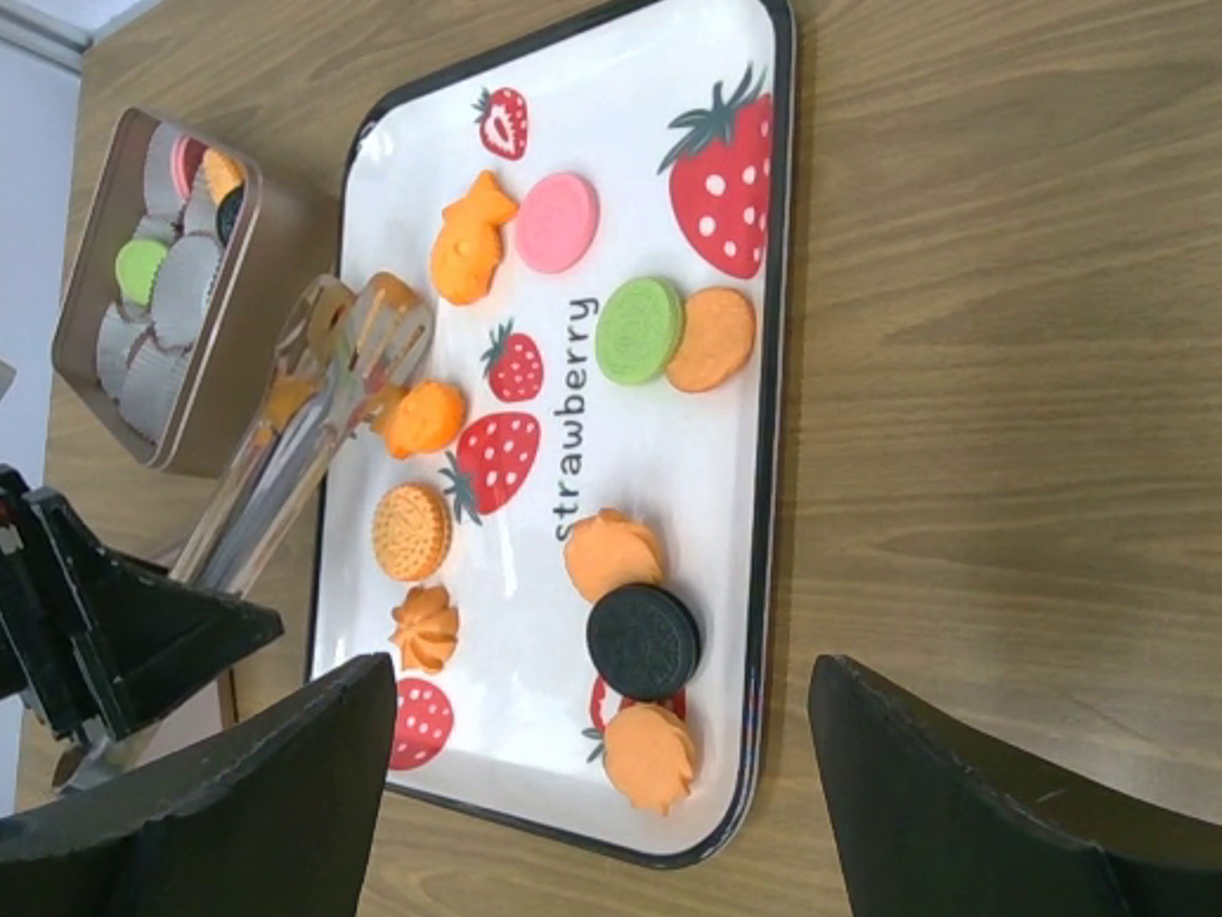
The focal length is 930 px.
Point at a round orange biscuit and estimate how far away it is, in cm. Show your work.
Location: (412, 523)
Edges: (411, 485), (411, 580)
Size in pixels = 580 − 485 = 95 px
Physical size ≈ 4.6 cm
Distance from the camera = focal length × physical size ÷ size in pixels = 930 × 4.6 ÷ 95 = 45.0 cm
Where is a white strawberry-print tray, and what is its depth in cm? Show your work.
Location: (658, 98)
Edges: (528, 828), (575, 21)
Size in pixels = √((575 − 528)² + (828 − 21)²) = 808 px
Physical size ≈ 36.0 cm
Distance from the camera = focal length × physical size ÷ size in pixels = 930 × 36.0 ÷ 808 = 41.4 cm
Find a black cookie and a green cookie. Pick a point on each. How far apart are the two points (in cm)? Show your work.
Black cookie: pixel (644, 629), depth ≈ 35.1 cm
Green cookie: pixel (637, 336), depth ≈ 37.6 cm
Difference across the image ≈ 11.6 cm
Depth difference = 37.6 − 35.1 = 2.5 cm
Total distance = √(difference across the image² + depth difference²) = √(11.6² + 2.5²) = 11.9 cm
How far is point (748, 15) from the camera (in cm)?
36.1
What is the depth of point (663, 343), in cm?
36.5
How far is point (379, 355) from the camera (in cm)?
44.1
